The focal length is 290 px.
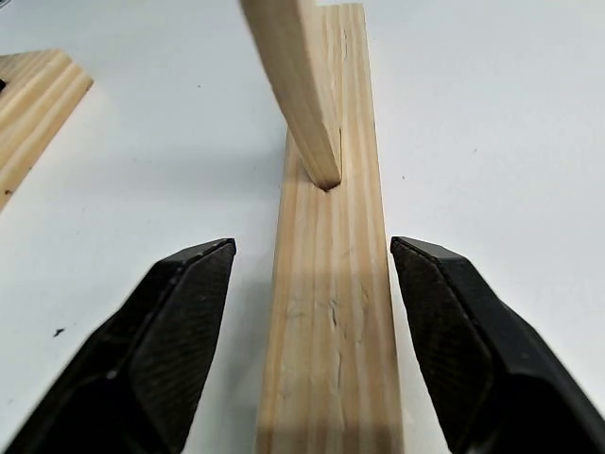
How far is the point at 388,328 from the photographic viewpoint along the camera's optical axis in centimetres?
8.5

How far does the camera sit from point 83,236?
5.37 inches

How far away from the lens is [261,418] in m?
0.079

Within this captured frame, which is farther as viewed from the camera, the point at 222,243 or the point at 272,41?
the point at 222,243

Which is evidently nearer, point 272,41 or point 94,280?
point 272,41

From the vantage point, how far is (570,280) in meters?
0.101

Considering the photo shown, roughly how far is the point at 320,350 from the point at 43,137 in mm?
205

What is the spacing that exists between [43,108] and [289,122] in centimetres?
18.7

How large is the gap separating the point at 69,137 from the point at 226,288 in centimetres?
16.0

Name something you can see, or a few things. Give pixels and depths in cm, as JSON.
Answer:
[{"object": "flat leg", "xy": [330, 313], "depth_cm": 8.8}, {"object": "short crossbar", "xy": [297, 86], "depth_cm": 6.0}]

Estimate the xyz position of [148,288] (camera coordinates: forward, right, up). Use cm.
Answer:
(6.4, -3.5, -1.1)

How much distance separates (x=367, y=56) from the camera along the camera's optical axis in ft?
0.454

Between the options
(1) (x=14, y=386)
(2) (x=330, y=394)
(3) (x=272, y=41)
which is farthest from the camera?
(1) (x=14, y=386)

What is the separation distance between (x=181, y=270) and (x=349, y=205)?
61mm

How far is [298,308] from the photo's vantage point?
9.0cm

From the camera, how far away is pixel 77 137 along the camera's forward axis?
0.567 ft

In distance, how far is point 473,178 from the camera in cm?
12.4

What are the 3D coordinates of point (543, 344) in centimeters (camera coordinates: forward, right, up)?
(5.5, 4.5, -2.1)
